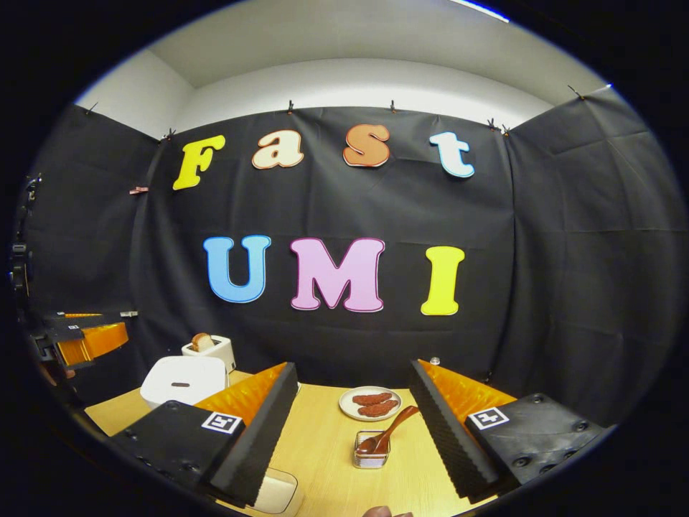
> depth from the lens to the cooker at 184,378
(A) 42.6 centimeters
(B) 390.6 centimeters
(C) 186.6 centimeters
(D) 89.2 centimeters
(A)
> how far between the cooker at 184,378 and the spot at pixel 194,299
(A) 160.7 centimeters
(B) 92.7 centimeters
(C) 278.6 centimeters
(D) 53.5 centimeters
(D)
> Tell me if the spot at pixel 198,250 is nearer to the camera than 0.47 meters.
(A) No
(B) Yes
(A)
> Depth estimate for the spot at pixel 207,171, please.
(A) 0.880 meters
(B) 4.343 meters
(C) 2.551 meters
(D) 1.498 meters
(A)
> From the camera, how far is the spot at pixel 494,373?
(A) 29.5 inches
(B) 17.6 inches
(A)
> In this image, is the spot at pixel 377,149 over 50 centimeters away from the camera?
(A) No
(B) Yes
(B)
